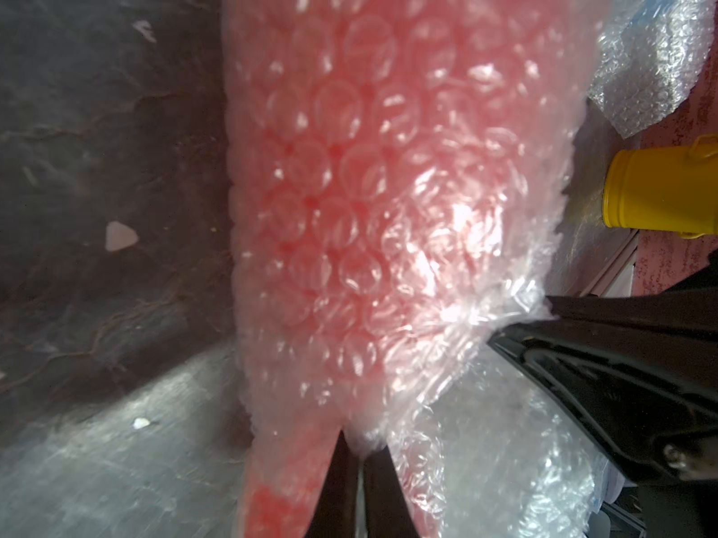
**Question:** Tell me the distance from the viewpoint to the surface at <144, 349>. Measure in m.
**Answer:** 0.106 m.

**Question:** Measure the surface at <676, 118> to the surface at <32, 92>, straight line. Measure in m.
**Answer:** It comes to 0.655 m.

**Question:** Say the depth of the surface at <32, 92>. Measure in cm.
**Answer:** I'd say 7.9 cm.

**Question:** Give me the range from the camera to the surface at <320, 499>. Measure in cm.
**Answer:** 6.6 cm or so.

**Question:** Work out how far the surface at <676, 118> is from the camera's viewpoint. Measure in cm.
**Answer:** Estimated at 42.2 cm.

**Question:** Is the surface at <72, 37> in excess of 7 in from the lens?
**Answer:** No.

